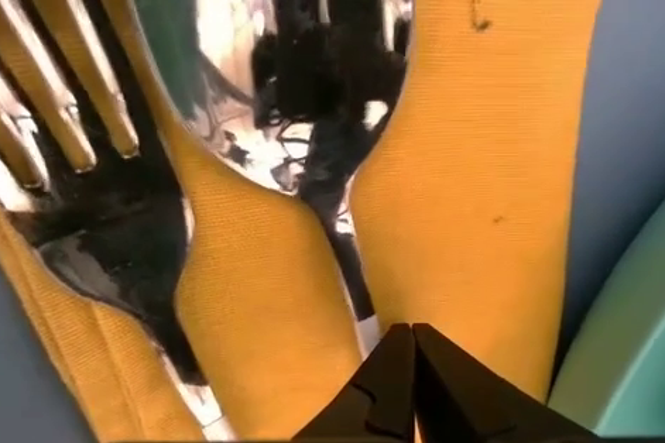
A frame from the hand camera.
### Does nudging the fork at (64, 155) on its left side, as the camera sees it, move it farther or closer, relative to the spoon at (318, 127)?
Closer.

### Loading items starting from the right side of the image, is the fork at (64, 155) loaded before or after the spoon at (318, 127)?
After.

